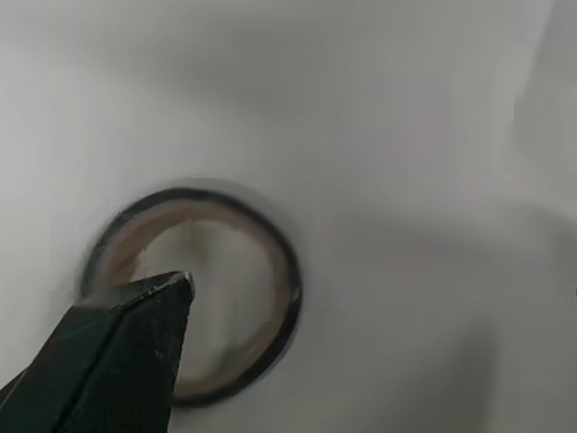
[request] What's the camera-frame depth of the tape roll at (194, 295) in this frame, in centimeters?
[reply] It's about 10.9 centimeters away.
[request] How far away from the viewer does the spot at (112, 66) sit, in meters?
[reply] It's roughly 0.130 meters from the lens.
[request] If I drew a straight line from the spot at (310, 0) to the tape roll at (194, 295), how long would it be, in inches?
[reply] My estimate is 2.8 inches.
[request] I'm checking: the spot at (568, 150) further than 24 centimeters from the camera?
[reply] no
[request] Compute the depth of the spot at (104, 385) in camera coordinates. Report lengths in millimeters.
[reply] Roughly 67 millimeters from the viewpoint.
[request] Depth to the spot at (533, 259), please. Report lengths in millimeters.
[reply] The depth is 113 millimeters.
